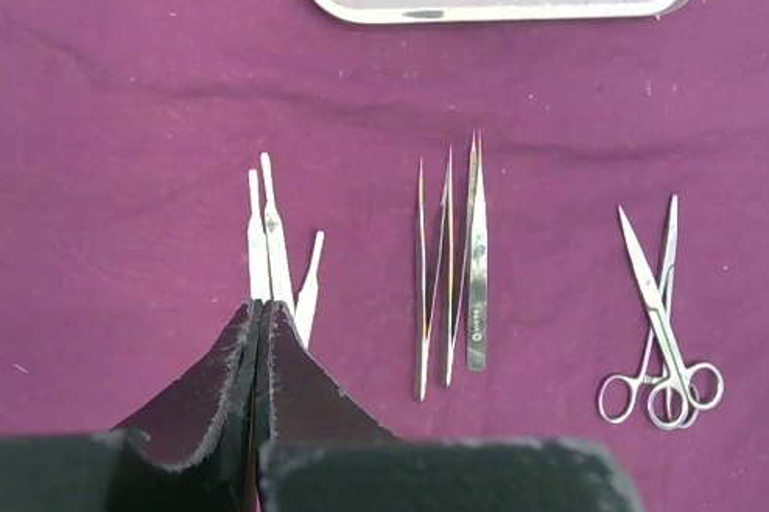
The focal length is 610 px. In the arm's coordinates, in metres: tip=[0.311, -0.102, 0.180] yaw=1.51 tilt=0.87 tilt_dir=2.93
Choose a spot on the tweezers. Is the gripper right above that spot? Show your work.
Tweezers: at (422, 312)
Where the gripper would land: (221, 258)
Offset right in the image: about 0.109 m
Offset up in the image: about -0.030 m
Image right, in the arm's axes = (cos(yaw), sin(yaw)) = (cos(1.51), sin(1.51)) = (0.061, 0.998)
Image up, in the arm's axes = (-sin(yaw), cos(yaw)) = (-0.998, 0.061)
Move = offset right * image right + offset up * image up = 0.109 * (0.061, 0.998) + (-0.030) * (-0.998, 0.061) = (0.037, 0.107) m
Target = tip + move = (0.311, -0.102) + (0.037, 0.107) = (0.348, 0.005) m
Length of the move = sqrt(0.037^2 + 0.107^2) = 0.113 m
Lined up (within 0.02 m)? 0.113 >= 0.02, so no
